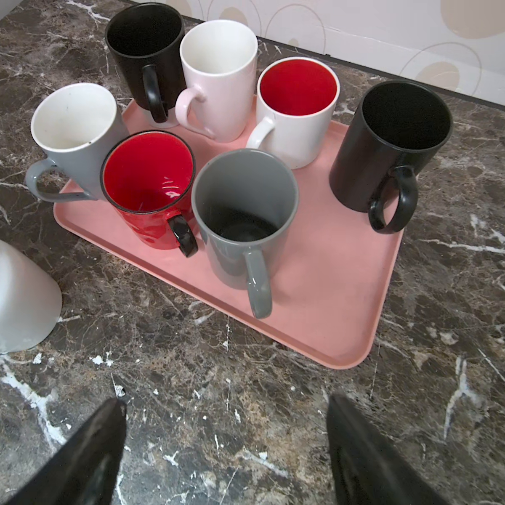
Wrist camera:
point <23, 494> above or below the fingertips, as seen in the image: below
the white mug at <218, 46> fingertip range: 13.5 inches
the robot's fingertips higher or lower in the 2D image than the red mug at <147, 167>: lower
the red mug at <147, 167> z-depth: 11.8 inches
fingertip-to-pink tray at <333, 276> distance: 9.3 inches
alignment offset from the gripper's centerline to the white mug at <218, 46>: 0.4 inches to the left, 5.4 inches up
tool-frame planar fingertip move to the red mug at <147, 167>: 3.3 inches to the left, 1.1 inches up
